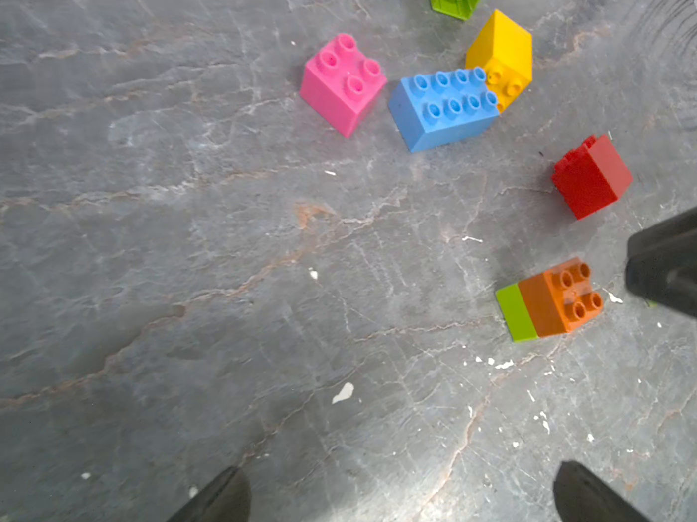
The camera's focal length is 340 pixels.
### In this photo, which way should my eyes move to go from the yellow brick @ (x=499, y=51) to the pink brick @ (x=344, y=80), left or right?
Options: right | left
left

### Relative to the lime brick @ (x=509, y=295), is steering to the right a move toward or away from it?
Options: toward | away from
toward

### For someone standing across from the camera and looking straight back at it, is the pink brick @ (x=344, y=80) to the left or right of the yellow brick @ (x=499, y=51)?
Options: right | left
right

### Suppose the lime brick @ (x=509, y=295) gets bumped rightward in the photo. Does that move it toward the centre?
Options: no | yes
no

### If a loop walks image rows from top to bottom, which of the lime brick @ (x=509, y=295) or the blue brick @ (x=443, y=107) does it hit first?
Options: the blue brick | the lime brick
the blue brick

